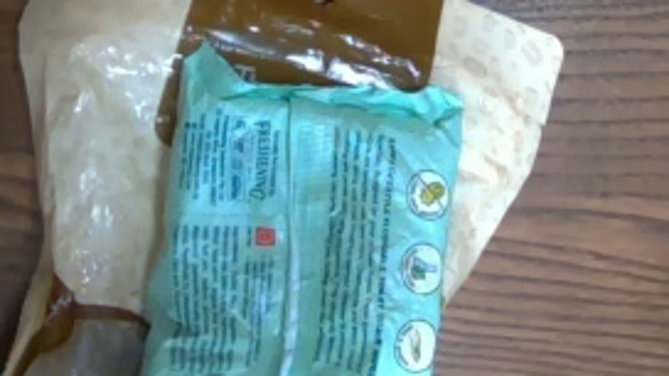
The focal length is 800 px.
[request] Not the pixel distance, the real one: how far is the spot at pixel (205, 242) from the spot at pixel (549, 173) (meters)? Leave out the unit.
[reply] 0.114
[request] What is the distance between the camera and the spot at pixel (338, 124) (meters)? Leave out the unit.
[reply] 0.204
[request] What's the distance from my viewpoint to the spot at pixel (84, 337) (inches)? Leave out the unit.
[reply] 8.3
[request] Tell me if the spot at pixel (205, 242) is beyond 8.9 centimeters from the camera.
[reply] yes
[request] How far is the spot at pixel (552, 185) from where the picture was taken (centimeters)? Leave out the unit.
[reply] 25.6
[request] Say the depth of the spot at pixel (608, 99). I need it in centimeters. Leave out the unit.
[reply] 25.1
